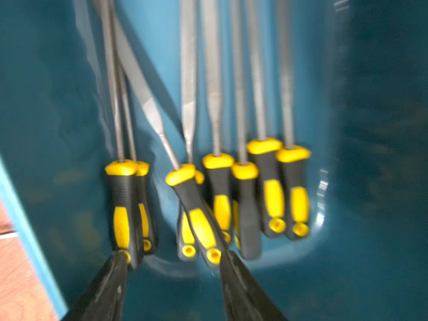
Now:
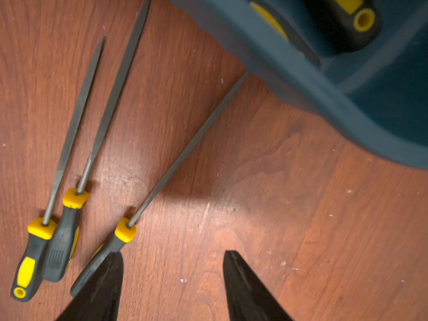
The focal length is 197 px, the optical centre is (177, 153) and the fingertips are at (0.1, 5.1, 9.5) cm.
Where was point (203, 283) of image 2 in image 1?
[6, 306]
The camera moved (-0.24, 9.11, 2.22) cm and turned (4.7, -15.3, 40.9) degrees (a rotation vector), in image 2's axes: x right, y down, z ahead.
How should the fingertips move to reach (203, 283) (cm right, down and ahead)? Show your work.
Match in image 1: (6, 306)
Lens distortion: small
With the camera's turn undone = (6, 306) rotated by (-4.7, 15.3, -40.9) degrees = (203, 373)
Parallax in y = 373 - 283 = 90 px
Pixels from centre = 373 - 153 = 220 px
Depth = (focal length * move down - pixels from centre * move ahead) / parallax = (197 * 9.11 - 220 * 2.22) / 90 = (1794.67 - 488.4) / 90 = 1306.27 / 90 = 14.5 cm
Right of the camera: about 1.9 cm
Down from the camera: about 8.9 cm
Offset = (right, down, depth) - fingertips = (1.9, 8.9, 14.5) - (0.1, 5.1, 9.5) = (1.8, 3.8, 5.0) cm
Would closing now pinch that exact spot? no
